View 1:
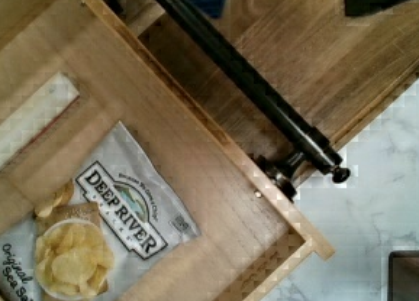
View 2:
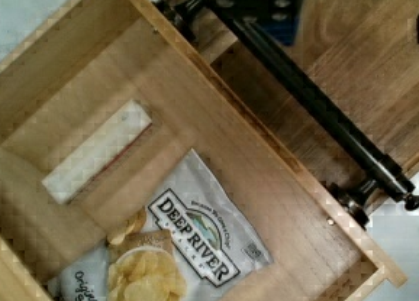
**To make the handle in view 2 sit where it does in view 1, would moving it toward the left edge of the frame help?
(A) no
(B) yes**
B

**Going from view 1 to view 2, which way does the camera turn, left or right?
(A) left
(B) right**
A

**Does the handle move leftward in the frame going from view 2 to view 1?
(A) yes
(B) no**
A

